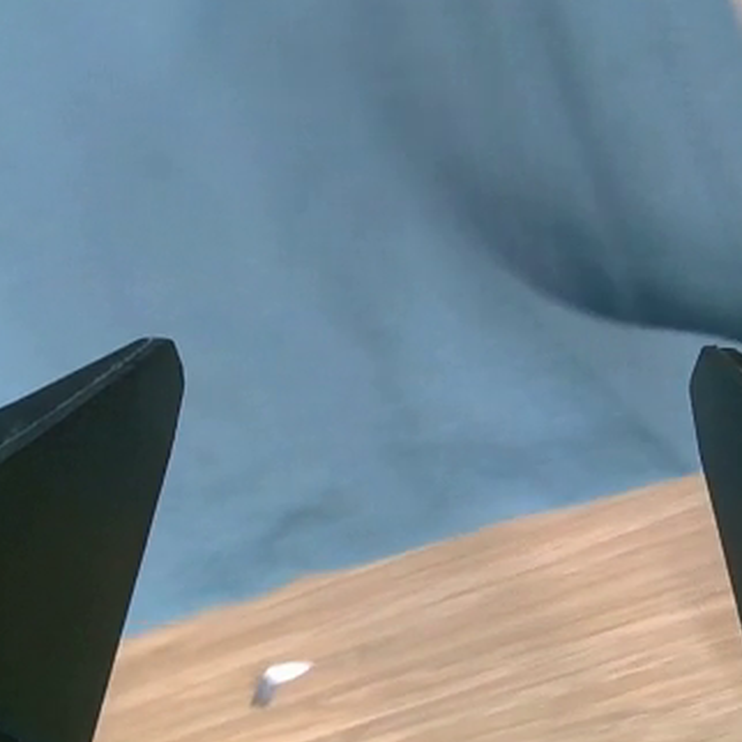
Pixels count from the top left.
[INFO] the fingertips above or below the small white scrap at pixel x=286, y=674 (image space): above
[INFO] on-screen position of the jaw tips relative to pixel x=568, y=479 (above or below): above
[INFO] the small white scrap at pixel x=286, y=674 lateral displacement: left by 5 cm
